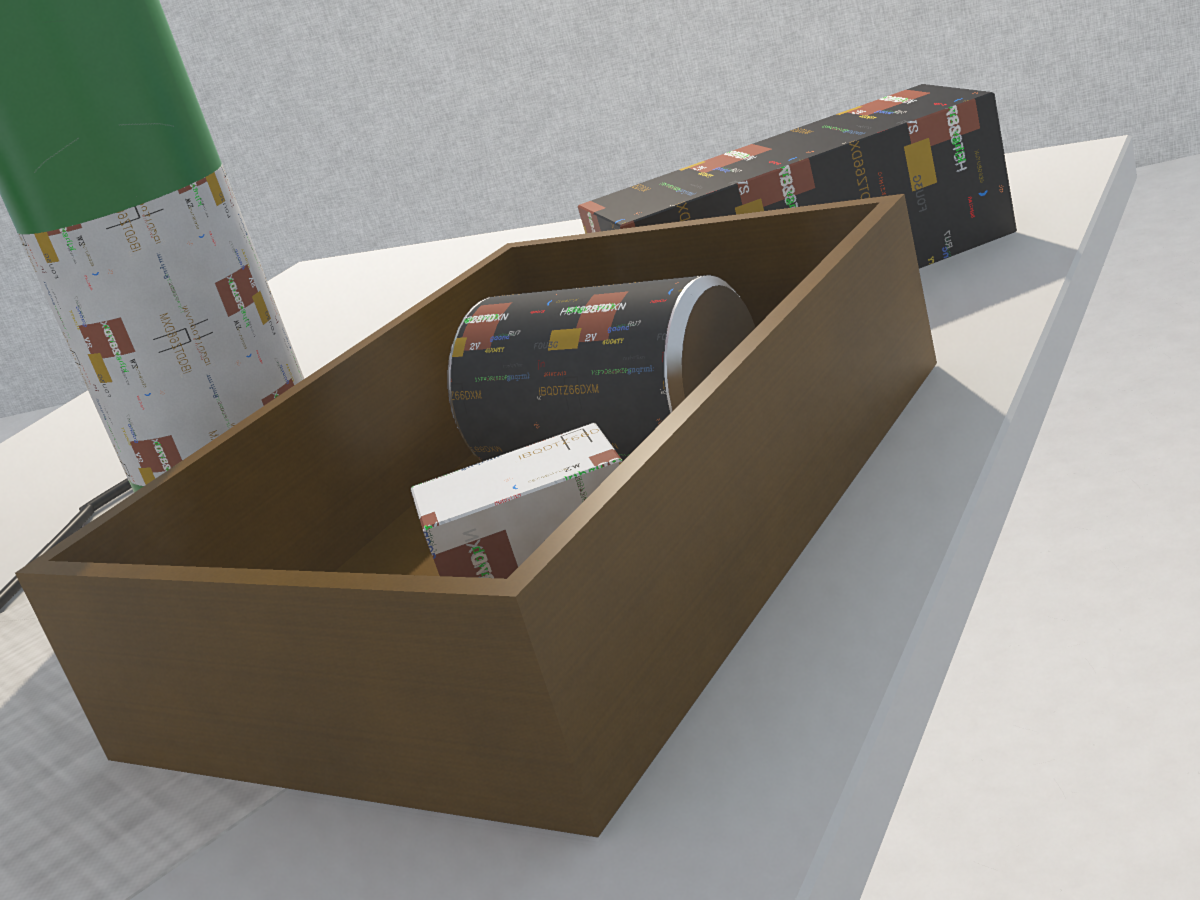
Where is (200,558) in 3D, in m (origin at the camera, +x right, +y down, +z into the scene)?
(-0.144, 0.039, 0.504)

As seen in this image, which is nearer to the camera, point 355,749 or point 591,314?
point 355,749

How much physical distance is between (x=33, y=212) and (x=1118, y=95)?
144.29 inches

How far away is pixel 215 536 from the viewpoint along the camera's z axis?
51.0 centimetres

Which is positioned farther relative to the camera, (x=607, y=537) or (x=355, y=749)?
(x=355, y=749)

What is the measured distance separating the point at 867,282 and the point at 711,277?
5.9 cm

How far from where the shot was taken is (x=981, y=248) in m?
0.714

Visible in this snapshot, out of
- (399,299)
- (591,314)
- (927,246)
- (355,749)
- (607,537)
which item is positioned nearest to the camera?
(607,537)

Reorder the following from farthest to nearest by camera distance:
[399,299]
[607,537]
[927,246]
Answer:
1. [399,299]
2. [927,246]
3. [607,537]

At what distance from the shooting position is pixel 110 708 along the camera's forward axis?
46.1cm

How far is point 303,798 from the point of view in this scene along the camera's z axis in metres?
0.426

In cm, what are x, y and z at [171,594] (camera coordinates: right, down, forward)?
(-12.6, 4.3, 41.3)

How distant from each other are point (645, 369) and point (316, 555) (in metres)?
0.152

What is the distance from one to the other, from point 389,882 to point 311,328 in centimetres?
60.8

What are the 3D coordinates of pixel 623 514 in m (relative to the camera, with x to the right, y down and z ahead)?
(0.006, 0.018, 0.383)

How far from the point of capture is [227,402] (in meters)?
0.587

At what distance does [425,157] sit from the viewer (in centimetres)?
410.3

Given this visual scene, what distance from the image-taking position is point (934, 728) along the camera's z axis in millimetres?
1864

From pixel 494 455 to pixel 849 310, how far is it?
15.7 cm

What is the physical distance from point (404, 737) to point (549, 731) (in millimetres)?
53

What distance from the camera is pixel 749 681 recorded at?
418 mm

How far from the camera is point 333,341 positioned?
2.927 ft

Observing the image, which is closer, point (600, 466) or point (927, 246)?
point (600, 466)
